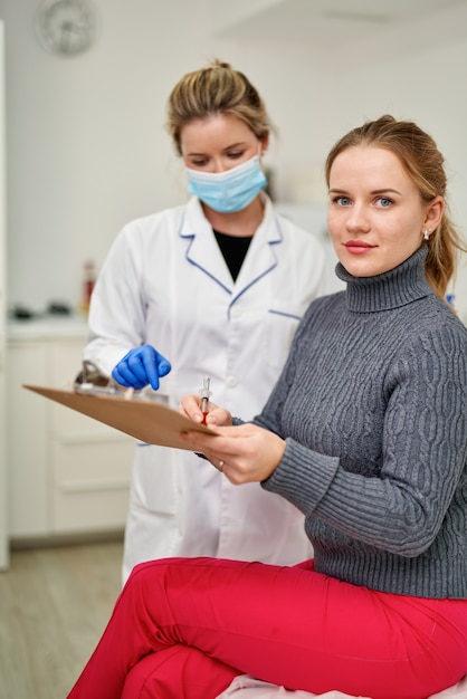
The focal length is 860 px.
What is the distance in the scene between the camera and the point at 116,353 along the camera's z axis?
1708mm

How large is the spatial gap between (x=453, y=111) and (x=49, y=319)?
1739 millimetres

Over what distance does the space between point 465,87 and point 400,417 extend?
2.12 m

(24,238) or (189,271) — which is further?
(24,238)

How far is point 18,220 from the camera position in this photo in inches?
141

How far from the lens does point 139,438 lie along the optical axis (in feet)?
4.40

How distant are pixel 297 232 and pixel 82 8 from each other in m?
2.07

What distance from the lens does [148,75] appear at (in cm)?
369

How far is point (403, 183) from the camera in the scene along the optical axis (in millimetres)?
1324

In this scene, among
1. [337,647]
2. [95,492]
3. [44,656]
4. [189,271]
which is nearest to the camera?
[337,647]

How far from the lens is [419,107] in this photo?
10.5 ft

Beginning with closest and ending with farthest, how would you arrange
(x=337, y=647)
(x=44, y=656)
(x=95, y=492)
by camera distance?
(x=337, y=647) < (x=44, y=656) < (x=95, y=492)

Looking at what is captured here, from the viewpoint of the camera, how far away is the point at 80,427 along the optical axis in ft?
11.0

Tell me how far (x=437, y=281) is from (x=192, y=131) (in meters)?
0.63

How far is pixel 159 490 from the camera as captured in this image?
6.06ft

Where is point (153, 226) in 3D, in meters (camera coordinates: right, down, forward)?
(-0.18, -0.28, 1.92)

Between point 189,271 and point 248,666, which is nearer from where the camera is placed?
point 248,666

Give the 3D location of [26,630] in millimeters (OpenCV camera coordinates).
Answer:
(-637, 863, 2629)

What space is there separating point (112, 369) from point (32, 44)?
2327 millimetres

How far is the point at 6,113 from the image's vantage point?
138 inches

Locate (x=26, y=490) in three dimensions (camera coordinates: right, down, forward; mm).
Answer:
(-803, 548, 3314)

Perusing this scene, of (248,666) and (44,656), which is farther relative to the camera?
(44,656)

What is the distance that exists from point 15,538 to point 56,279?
1.10m
